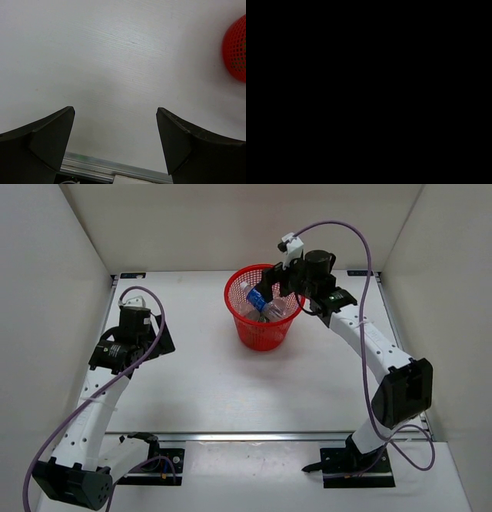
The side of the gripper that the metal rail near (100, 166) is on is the left.
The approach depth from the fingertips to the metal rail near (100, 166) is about 1.3 cm.
